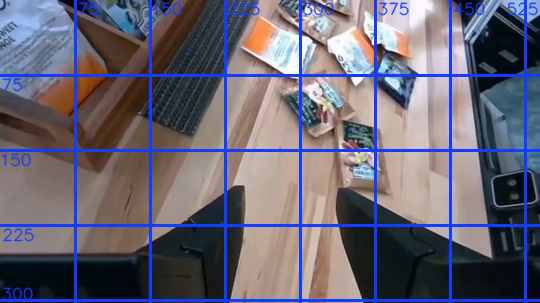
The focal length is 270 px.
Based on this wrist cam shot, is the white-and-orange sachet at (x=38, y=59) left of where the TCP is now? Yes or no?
Yes.
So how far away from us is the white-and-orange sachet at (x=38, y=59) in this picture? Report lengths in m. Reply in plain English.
Roughly 0.162 meters from the viewpoint.
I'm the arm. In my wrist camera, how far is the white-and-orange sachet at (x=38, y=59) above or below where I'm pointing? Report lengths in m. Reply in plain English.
Approximately 0.053 meters up.
